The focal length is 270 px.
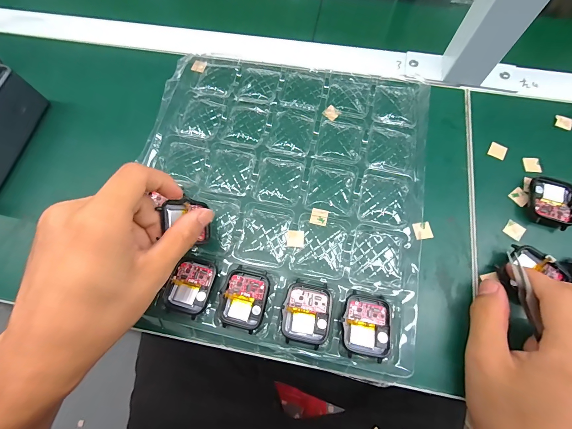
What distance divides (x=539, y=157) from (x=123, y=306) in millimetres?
382

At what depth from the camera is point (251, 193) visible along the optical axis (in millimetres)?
260

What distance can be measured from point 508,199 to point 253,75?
28.8cm

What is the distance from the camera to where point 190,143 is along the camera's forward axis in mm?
287

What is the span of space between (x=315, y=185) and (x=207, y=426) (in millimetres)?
356

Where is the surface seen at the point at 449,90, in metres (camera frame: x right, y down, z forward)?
(0.178, -0.134, 0.297)

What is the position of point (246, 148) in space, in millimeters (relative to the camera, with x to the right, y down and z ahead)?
(-40, -68, 278)

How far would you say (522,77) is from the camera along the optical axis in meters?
0.302

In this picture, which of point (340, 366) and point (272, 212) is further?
point (272, 212)

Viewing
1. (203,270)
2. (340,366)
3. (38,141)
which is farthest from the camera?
(38,141)

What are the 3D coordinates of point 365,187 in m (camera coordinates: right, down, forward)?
(0.074, -0.025, 0.257)

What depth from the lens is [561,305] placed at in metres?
0.175

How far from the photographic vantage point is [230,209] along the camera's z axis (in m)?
0.256

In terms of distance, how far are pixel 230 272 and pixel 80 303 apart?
104 millimetres

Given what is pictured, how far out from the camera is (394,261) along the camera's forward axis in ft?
0.774

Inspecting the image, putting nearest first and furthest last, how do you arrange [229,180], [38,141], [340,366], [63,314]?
[63,314], [340,366], [229,180], [38,141]

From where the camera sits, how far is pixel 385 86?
295 millimetres

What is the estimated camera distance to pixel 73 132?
0.291 meters

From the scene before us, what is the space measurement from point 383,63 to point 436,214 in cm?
19.0

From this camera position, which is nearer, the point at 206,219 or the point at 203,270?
the point at 206,219

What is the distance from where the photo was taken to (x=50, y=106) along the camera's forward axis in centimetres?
30.8

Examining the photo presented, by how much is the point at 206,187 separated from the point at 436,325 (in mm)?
235

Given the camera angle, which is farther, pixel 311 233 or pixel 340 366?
pixel 311 233
